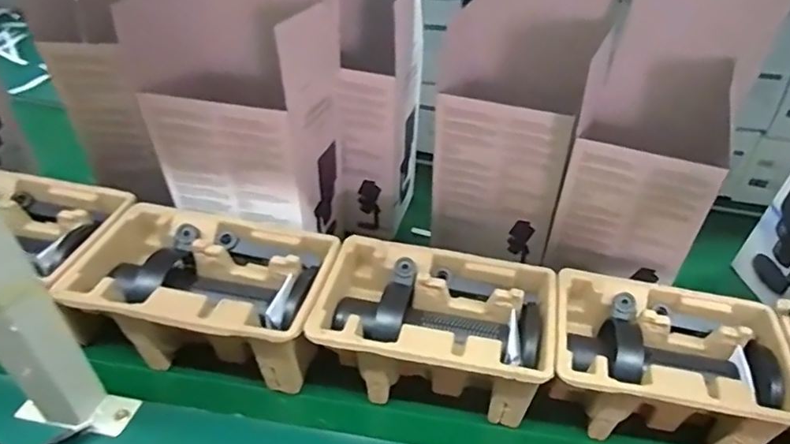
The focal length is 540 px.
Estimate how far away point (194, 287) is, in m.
0.508
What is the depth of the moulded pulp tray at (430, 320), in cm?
55.7
